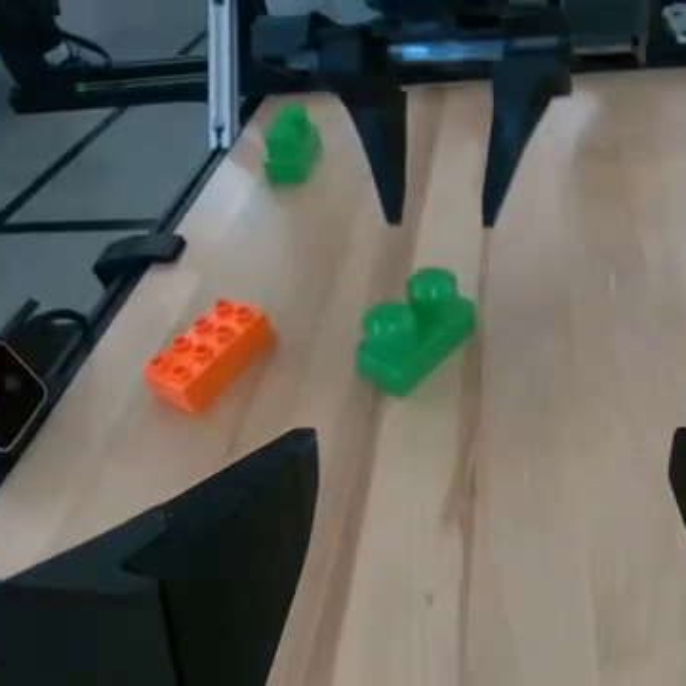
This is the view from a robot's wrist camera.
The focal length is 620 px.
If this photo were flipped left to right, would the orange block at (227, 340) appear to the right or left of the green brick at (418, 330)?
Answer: Right
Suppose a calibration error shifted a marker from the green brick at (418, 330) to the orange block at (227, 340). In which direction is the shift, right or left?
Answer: Left
